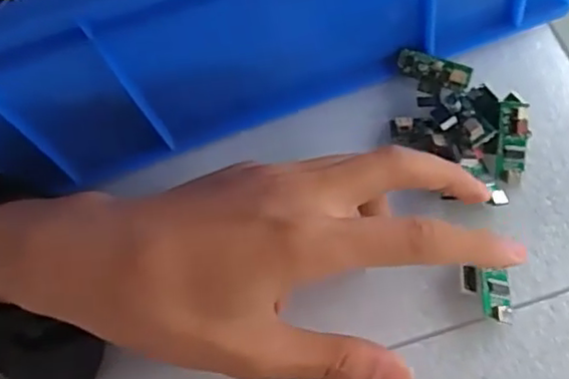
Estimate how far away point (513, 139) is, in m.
0.302
